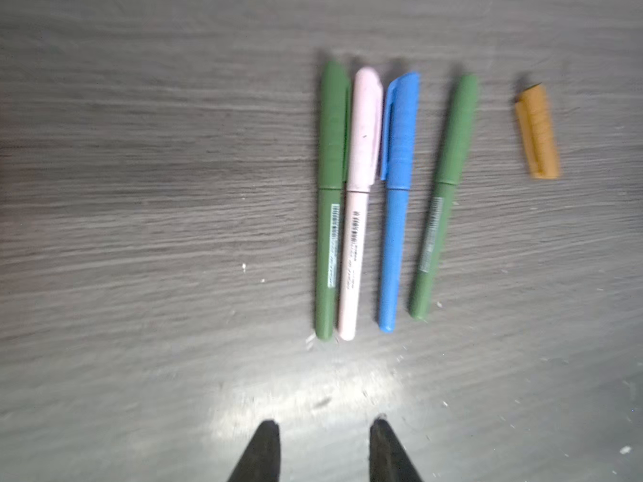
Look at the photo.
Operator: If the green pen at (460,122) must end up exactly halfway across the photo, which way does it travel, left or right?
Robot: left
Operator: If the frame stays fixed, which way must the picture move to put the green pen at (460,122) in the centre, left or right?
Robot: left
